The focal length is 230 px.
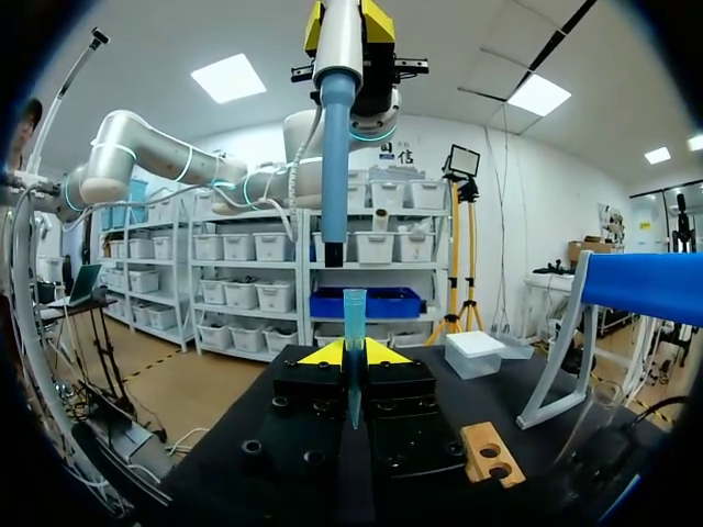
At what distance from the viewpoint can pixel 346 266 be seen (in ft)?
5.780

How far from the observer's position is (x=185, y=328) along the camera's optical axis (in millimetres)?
1974

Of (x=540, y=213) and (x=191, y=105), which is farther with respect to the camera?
(x=540, y=213)

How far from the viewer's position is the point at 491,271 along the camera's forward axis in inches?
87.85

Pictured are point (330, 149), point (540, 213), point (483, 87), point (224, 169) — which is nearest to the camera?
point (330, 149)

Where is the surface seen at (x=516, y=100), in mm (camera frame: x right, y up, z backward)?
(1681, 1627, -1558)

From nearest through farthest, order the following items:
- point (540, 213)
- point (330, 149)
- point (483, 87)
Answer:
point (330, 149) → point (483, 87) → point (540, 213)

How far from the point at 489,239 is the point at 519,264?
52.5 centimetres

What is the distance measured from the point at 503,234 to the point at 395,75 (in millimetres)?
2574

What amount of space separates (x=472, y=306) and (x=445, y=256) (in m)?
0.572

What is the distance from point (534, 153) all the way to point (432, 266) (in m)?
2.407

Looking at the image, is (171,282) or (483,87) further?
(171,282)

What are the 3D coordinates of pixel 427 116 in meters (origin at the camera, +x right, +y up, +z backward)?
(0.841, 1.628, -2.265)

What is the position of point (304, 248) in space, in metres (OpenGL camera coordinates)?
(-0.396, 0.059, -1.775)

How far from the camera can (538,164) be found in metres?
2.221

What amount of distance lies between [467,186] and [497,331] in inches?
65.61

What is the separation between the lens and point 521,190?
2.233 m

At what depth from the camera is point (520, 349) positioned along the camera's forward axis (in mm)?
410

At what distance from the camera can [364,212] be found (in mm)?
1756

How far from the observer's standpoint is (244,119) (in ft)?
7.216

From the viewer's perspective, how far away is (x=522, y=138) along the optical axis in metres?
2.226

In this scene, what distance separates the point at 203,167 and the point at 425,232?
57.95 inches

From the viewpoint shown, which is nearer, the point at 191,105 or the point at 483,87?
the point at 483,87
